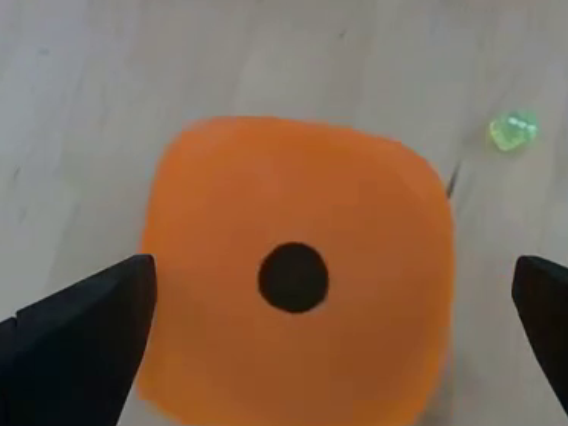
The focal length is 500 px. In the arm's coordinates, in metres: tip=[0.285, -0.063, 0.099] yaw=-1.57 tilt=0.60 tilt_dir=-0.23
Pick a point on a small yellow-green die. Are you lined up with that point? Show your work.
Small yellow-green die: at (513, 130)
Spot straight below the gripper: (274, 290)
Error right in the image: about 0.106 m
Error up in the image: about 0.069 m
Image right, in the arm's axes = (cos(yaw), sin(yaw)) = (cos(-1.57), sin(-1.57)) = (0.001, -1.000)
Image up, in the arm's axes = (-sin(yaw), cos(yaw)) = (1.000, 0.001)
Move = error right * image right + error up * image up = 0.106 * (0.001, -1.000) + 0.069 * (1.000, 0.001) = (0.069, -0.106) m
Goal = tip + move = (0.285, -0.063) + (0.069, -0.106) = (0.354, -0.169) m
Length of the move = sqrt(0.069^2 + (-0.106)^2) = 0.126 m
Lined up (within 0.02 m)? 0.126 >= 0.02, so no
